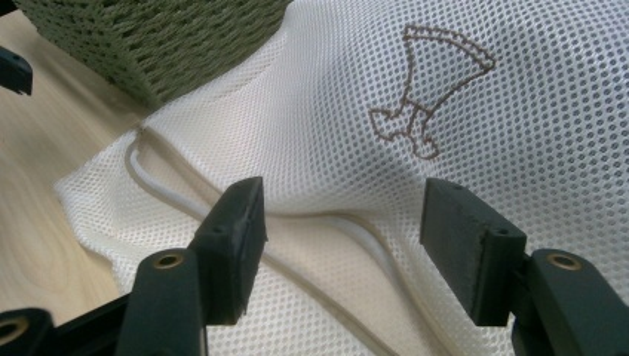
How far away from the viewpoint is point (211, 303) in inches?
2.81

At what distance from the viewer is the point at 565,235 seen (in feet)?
0.504

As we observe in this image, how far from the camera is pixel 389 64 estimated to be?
0.627ft

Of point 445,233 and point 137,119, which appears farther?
point 137,119

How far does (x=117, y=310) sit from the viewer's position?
6.3 cm

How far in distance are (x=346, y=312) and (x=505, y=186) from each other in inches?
4.21

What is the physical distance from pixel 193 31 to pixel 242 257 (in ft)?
0.817

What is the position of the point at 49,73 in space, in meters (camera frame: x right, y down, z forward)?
(-0.278, -0.110, 0.337)

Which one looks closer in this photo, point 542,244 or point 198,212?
point 542,244

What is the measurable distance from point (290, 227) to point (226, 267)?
13.5cm

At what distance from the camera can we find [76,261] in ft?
0.699

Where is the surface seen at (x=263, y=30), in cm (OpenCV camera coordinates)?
(-5.0, -14.5, 31.6)

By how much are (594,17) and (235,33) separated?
0.255 metres

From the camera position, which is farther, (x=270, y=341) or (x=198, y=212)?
(x=198, y=212)

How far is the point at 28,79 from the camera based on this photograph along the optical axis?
0.202 m

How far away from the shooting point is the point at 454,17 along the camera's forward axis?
0.596 feet

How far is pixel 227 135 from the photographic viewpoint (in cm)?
24.8
